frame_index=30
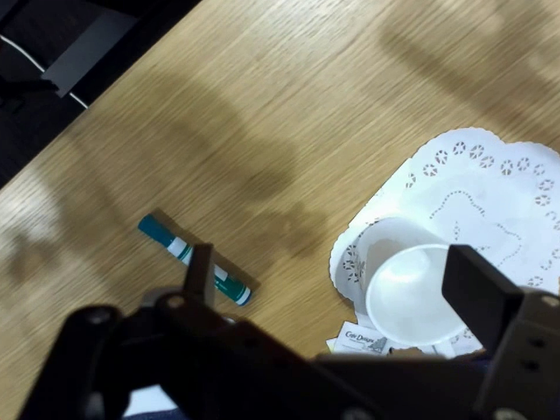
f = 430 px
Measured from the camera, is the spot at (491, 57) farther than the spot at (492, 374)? yes
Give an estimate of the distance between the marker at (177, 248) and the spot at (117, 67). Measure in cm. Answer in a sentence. The distance separating the marker at (177, 248) and the spot at (117, 67) is roughly 81.1 centimetres.
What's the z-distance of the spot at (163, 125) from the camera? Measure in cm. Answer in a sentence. Measured from the camera, the spot at (163, 125) is 37.8 centimetres away.
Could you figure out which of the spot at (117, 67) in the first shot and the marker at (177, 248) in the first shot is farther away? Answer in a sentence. Comparing the spot at (117, 67) in the first shot with the marker at (177, 248) in the first shot, the object at greater depth is the spot at (117, 67) in the first shot.
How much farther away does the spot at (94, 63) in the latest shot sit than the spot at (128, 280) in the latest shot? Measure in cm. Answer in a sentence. The extra depth of the spot at (94, 63) in the latest shot over the spot at (128, 280) in the latest shot is 56.7 centimetres.
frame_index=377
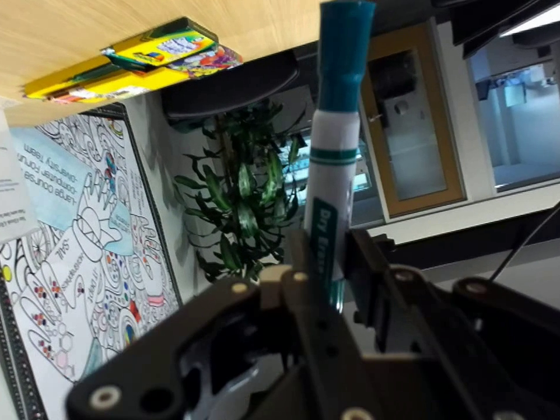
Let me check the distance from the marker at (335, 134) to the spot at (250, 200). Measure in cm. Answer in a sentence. The marker at (335, 134) and the spot at (250, 200) sit about 227.7 centimetres from each other.
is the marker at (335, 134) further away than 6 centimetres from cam yes
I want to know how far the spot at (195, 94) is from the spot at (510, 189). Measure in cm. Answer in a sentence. The segment joining the spot at (195, 94) and the spot at (510, 189) has a length of 446.1 centimetres.
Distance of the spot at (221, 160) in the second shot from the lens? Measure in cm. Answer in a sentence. The spot at (221, 160) in the second shot has a depth from the camera of 263.8 centimetres.
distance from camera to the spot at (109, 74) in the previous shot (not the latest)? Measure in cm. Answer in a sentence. In camera coordinates, the spot at (109, 74) in the previous shot (not the latest) has a depth of 104.6 centimetres.
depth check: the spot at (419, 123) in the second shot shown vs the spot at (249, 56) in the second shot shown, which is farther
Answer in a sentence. Between the spot at (419, 123) in the second shot shown and the spot at (249, 56) in the second shot shown, the object deeper in the scene is the spot at (419, 123) in the second shot shown.
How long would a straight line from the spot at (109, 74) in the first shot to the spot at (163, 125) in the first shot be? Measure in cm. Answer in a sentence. Taking depth into account, the spot at (109, 74) in the first shot and the spot at (163, 125) in the first shot are 78.8 centimetres apart.
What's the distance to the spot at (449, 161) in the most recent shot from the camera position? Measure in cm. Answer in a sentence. The depth of the spot at (449, 161) in the most recent shot is 494.0 centimetres.
